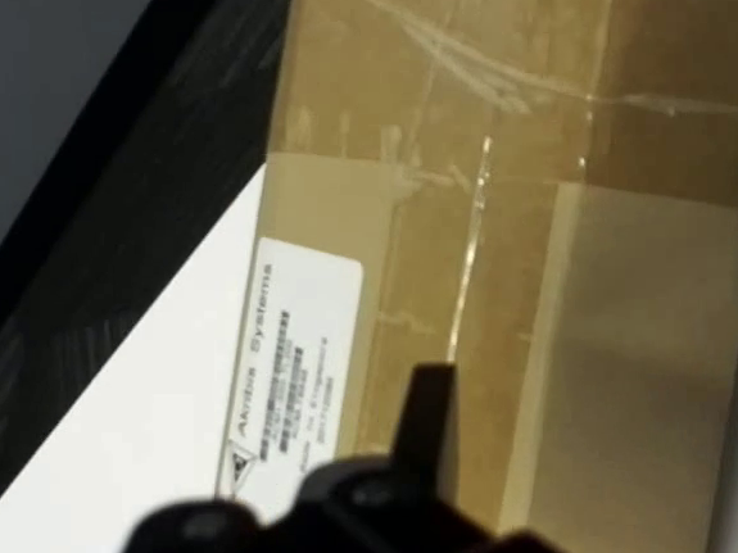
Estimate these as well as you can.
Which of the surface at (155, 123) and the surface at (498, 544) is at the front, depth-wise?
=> The surface at (498, 544).
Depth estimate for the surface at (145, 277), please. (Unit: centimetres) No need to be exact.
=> 173 centimeters.
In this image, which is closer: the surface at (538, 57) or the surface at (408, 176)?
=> The surface at (538, 57).
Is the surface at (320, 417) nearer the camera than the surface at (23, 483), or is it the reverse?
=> The surface at (320, 417).
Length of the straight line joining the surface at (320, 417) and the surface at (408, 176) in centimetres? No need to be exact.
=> 6 centimeters.
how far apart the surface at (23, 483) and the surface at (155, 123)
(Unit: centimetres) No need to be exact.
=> 134 centimeters.
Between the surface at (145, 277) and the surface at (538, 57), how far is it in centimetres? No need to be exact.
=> 160 centimeters.
